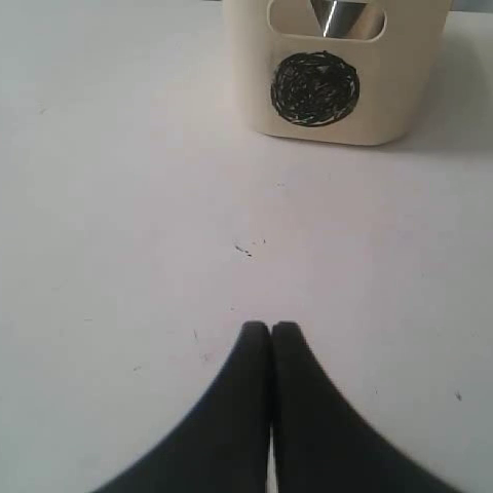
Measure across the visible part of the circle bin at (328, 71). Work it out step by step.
True span ≈ 14.7 cm
Edges: (234, 72), (428, 72)
Span in the image = 428 - 234 = 194 px
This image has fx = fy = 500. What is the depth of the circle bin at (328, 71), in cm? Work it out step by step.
Depth = focal length × true span / span in the image = 500 × 14.7 / 194 = 37.9 cm
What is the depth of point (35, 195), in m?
0.373
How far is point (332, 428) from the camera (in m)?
0.074
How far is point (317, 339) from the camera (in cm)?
28.1
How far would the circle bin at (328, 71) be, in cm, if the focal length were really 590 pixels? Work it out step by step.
Depth = focal length × true span / span in the image = 590 × 14.7 / 194 = 44.7 cm
